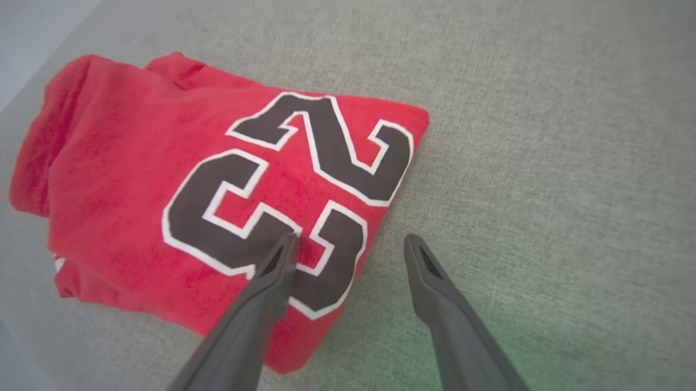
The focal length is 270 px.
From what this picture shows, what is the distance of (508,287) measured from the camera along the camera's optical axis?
11.1cm

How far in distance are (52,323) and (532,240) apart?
31.2cm

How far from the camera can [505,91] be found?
144 mm

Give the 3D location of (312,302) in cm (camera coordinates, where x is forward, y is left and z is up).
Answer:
(9.5, 1.2, -3.8)

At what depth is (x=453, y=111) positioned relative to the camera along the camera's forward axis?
146 millimetres

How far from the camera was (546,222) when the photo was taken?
11.6cm

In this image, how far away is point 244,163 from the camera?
10.7cm

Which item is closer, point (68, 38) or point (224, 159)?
point (224, 159)

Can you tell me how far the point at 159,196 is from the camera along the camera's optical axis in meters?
0.113

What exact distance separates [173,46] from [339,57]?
7.10 inches

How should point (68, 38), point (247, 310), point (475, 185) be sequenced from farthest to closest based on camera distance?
point (68, 38) > point (475, 185) > point (247, 310)

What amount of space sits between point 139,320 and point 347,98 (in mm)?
177

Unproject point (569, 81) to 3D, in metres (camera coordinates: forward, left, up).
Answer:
(0.138, -0.118, 0.060)

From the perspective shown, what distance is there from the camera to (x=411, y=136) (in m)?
0.118

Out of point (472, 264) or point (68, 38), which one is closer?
point (472, 264)

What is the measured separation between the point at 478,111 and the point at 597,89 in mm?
61

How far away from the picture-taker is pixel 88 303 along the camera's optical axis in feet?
0.578

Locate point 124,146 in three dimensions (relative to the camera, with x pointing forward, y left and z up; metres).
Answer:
(0.128, 0.108, 0.023)

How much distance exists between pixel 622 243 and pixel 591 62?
101mm

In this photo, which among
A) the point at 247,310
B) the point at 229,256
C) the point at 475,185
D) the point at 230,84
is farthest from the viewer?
the point at 230,84

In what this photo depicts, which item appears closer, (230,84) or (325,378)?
(325,378)

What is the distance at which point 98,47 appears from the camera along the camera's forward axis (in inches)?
12.01

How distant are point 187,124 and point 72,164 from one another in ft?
0.199
